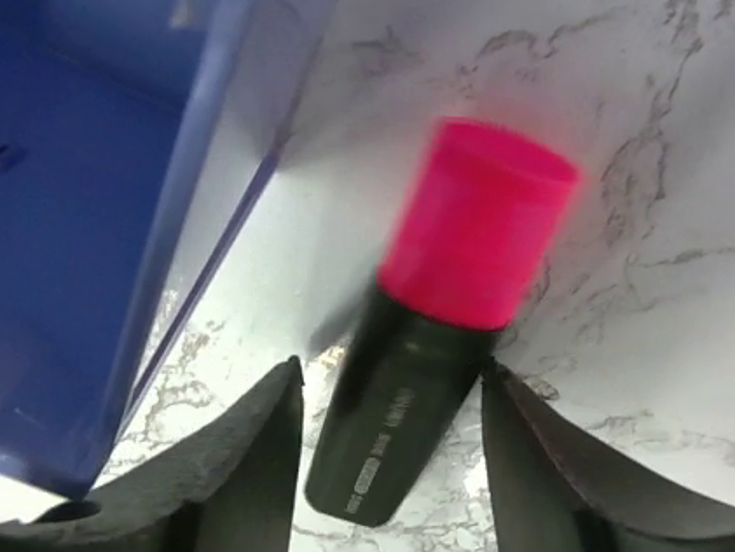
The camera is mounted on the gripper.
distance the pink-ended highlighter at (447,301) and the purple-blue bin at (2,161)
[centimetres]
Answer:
7.3
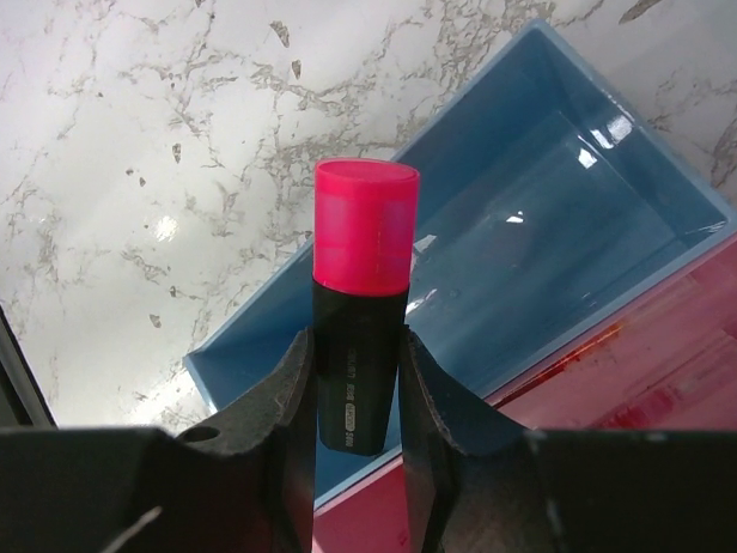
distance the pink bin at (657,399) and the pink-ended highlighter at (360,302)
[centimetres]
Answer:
13.3
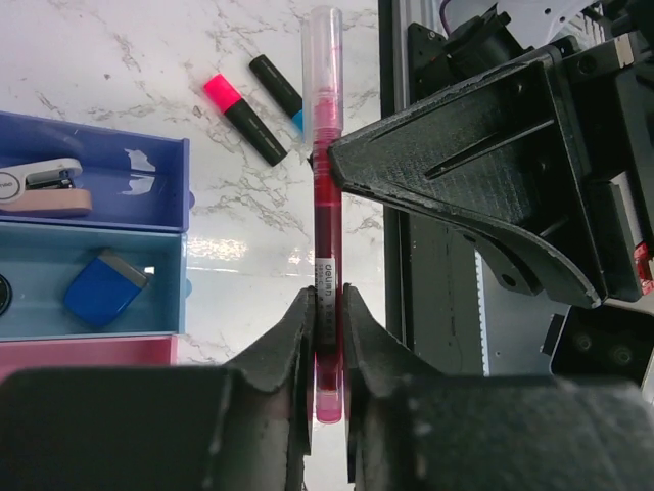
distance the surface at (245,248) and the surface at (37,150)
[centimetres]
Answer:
18.6
